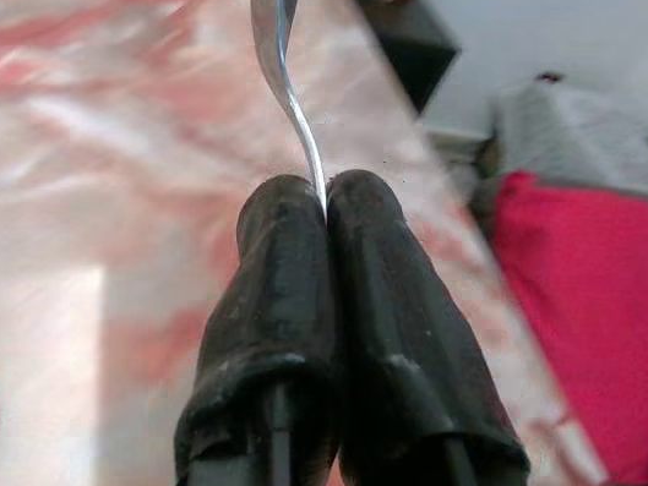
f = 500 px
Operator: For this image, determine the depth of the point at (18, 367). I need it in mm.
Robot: About 161 millimeters.
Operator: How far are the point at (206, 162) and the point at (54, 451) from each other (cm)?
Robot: About 15.6 centimeters.
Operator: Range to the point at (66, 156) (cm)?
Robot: About 22.8 centimeters.
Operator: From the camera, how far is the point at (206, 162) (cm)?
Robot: About 25.9 centimeters.
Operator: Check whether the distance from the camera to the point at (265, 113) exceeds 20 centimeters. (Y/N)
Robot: Y.
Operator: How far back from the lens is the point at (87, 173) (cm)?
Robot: About 22.6 centimeters.
